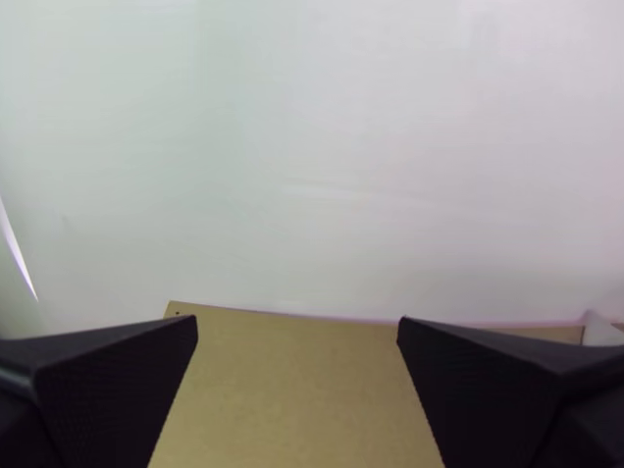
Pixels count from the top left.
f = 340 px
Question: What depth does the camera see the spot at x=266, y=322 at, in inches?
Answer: 23.0 in

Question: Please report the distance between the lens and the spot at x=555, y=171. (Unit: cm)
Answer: 43.3 cm

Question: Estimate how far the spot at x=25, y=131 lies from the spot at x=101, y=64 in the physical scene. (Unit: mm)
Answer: 204 mm

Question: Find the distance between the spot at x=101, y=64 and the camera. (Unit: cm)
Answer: 34.2 cm

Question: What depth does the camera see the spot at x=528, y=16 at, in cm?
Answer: 30.0 cm

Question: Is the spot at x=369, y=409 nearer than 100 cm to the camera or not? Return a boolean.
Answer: True

